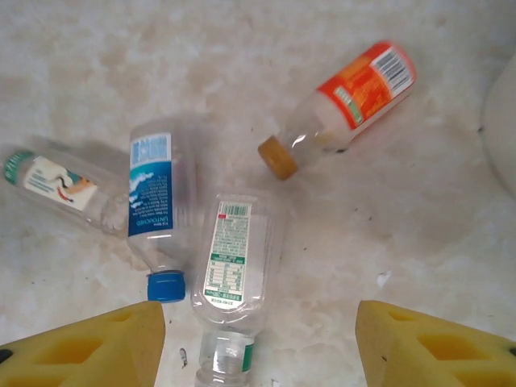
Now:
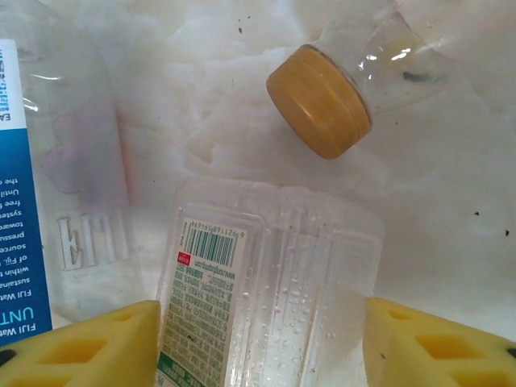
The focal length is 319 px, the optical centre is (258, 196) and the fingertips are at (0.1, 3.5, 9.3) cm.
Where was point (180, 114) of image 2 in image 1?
[222, 165]
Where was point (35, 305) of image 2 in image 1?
[168, 217]
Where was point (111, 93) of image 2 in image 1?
[194, 156]
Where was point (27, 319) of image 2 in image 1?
[165, 220]
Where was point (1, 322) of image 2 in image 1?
[157, 220]
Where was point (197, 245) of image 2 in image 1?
[228, 210]
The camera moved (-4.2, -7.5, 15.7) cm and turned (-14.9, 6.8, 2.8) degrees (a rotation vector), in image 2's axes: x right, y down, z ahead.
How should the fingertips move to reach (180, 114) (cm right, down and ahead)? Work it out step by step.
In image 1: (222, 165)
Lens distortion: small
Corrected for the turn = (222, 165) rotated by (14.9, -6.8, -2.8) degrees = (175, 78)
Shift in y = 78 - 114 = -36 px
Pixels from centre = 78 - 196 = -118 px
Depth = (focal length * move down - pixels from centre * move ahead) / shift = (319 * (-7.5) - (-118) * 15.7) / (-36) = (-2392.5 - (-1852.6)) / (-36) = -539.9 / (-36) = 15.0 cm
Right of the camera = (x - centre x) * depth / focal length = (180 - 258) * 15.0 / 319 = -3.7 cm
Down from the camera = (y - centre y) * depth / focal length = (114 - 196) * 15.0 / 319 = -3.9 cm
From the fingertips = (right, down, depth) - fingertips = (-3.7, -3.9, 15.0) - (0.1, 3.5, 9.3) = (-3.8, -7.4, 5.7) cm
Is that point where the fingertips would close? no
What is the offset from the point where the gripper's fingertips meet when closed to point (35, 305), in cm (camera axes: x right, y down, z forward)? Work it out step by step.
In image 1: (168, 217)
Lens distortion: small
Corrected for the turn = (168, 217) rotated by (14.9, -6.8, -2.8) degrees = (123, 138)
Shift in y = 138 - 305 = -167 px
Pixels from centre = 138 - 196 = -58 px
Depth = (focal length * move down - pixels from centre * move ahead) / shift = (319 * (-7.5) - (-58) * 15.7) / (-167) = (-2392.5 - (-910.6)) / (-167) = -1481.9 / (-167) = 8.9 cm
Right of the camera = (x - centre x) * depth / focal length = (35 - 258) * 8.9 / 319 = -6.2 cm
Down from the camera = (y - centre y) * depth / focal length = (305 - 196) * 8.9 / 319 = 3.0 cm
From the fingertips = (right, down, depth) - fingertips = (-6.2, 3.0, 8.9) - (0.1, 3.5, 9.3) = (-6.3, -0.5, -0.4) cm
Is that point where the fingertips would close? no
